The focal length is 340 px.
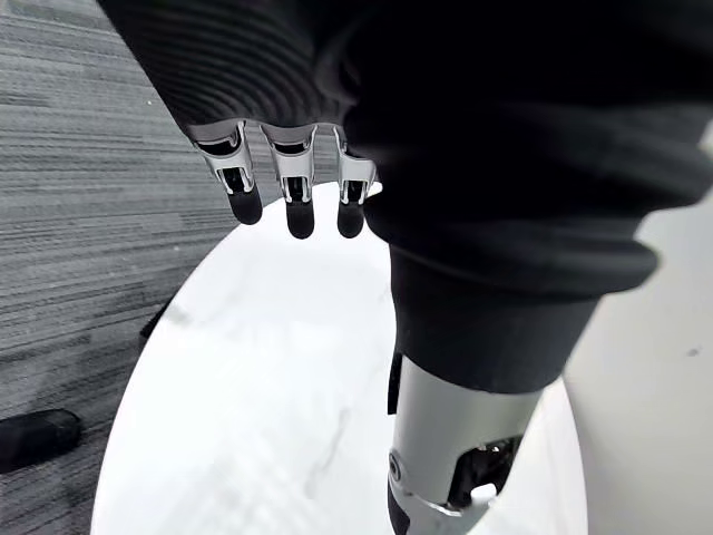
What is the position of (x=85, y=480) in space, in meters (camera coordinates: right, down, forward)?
(-0.421, 0.304, 0.505)

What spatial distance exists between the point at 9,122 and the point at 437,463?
2.842 ft

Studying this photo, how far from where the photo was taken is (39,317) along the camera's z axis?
52.7 cm

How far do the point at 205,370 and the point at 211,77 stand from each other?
241 mm

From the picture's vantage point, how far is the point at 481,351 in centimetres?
6.1

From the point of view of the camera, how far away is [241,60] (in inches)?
2.70

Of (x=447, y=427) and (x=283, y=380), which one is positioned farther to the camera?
(x=283, y=380)

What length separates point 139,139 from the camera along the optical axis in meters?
0.695

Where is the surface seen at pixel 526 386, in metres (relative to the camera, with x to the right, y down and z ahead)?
(0.030, 0.020, 0.063)

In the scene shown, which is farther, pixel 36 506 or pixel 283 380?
pixel 36 506

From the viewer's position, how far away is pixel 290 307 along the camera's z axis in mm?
327

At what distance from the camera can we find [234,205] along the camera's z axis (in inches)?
6.59

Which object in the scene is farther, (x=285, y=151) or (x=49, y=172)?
(x=49, y=172)

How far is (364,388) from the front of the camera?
1.170ft

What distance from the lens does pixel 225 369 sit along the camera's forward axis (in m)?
0.274

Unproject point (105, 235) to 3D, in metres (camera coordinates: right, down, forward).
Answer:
(-0.471, -0.078, 0.613)

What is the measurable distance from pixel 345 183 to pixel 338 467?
271 mm

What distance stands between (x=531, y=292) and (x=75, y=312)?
71.3 centimetres

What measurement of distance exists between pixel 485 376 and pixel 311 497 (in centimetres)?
29.3

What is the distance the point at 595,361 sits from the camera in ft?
2.221

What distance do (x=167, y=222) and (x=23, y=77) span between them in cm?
35.3

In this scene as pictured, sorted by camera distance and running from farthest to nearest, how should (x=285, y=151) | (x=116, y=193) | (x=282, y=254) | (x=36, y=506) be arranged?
(x=116, y=193) > (x=36, y=506) > (x=282, y=254) > (x=285, y=151)

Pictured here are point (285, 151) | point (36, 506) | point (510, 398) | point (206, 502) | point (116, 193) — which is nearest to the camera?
point (510, 398)
